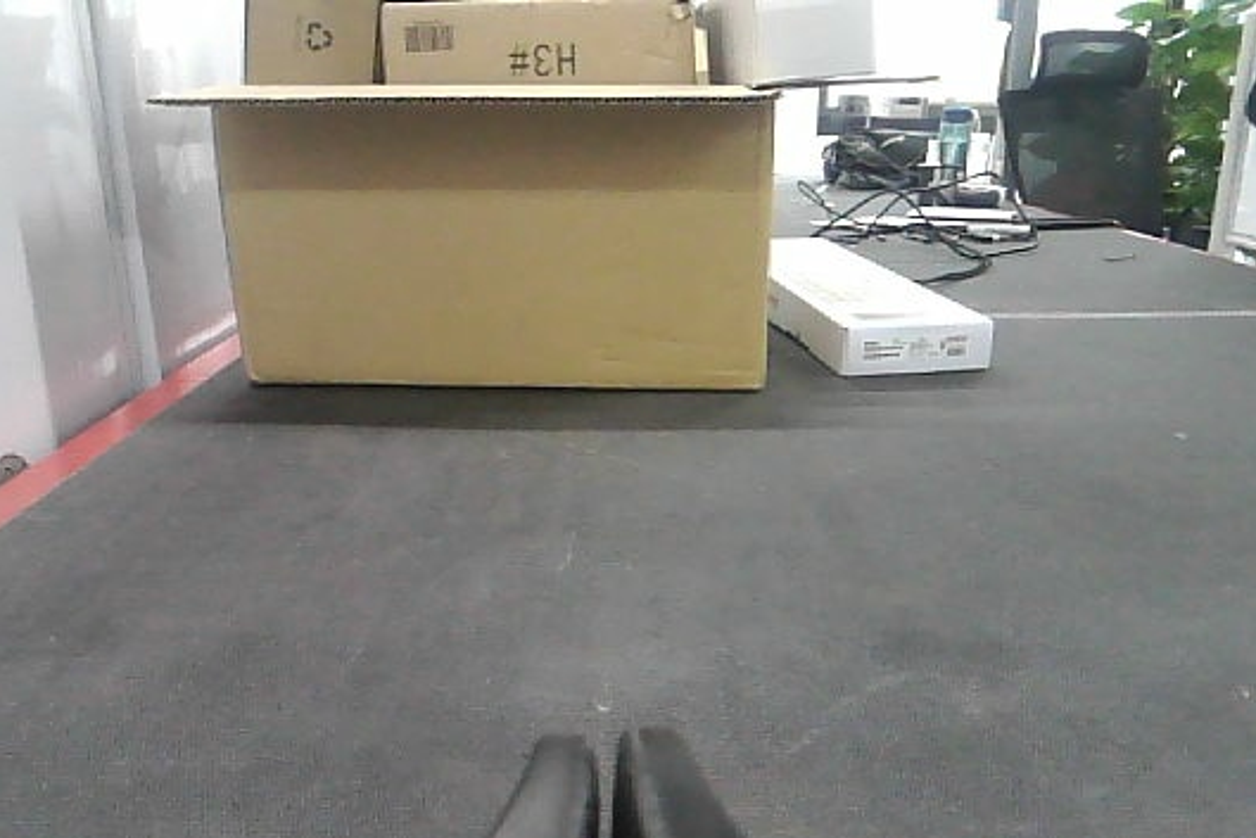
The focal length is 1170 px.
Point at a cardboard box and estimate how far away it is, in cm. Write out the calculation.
Position in the image: (497, 229)
Endpoints: (229, 237), (770, 237)
Apparent size = 770 - 229 = 541 px
True size ≈ 41.7 cm
Depth = focal length * true size / apparent size = 1170 * 41.7 / 541 = 90.2 cm
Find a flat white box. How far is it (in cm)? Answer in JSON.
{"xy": [877, 309], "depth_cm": 110.5}
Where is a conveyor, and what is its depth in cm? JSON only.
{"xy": [1022, 665], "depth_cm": 53.0}
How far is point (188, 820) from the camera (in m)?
0.430
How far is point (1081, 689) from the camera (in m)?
0.510
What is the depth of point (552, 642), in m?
0.562
